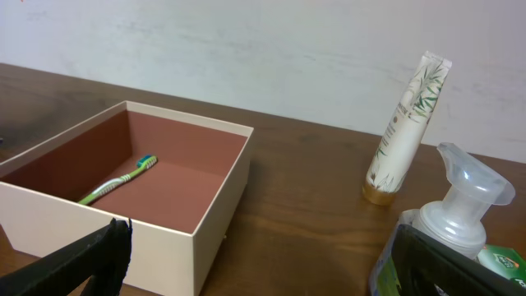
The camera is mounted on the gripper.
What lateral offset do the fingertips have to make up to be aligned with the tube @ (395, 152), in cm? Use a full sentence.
Relative to the jaws, the side-to-side position of the tube @ (395, 152) is 16.9 cm right.

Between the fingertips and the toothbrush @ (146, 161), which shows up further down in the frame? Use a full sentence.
In the frame, the fingertips appear further down.

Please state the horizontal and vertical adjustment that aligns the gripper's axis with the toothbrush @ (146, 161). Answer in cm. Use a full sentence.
The sideways and vertical offset from the gripper's axis to the toothbrush @ (146, 161) is 16.9 cm left and 11.0 cm down.

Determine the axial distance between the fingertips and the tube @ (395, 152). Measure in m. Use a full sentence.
Projected onto the approach axis, the distance from the fingertips to the tube @ (395, 152) comes to 0.232 m.

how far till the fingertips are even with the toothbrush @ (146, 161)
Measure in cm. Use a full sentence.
Ignoring sideways offset, the toothbrush @ (146, 161) is ahead of the fingertips along the gripper's pointing direction by 27.3 cm.

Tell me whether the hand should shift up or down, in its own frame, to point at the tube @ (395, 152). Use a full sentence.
To aim directly at the tube @ (395, 152), the end effector must shift, in its own frame, down.

